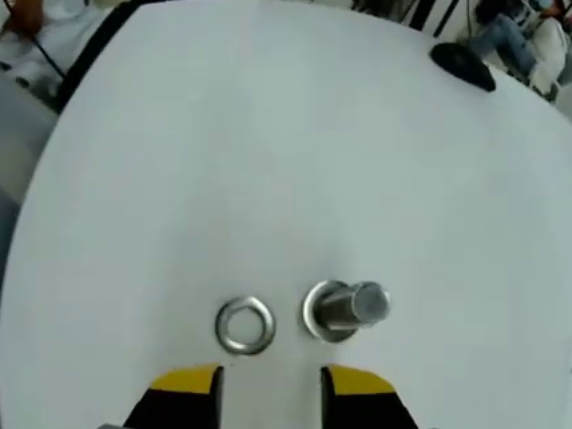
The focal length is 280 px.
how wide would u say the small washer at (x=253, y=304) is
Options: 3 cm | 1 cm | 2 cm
3 cm

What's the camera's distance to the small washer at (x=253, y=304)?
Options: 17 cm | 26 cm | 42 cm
17 cm

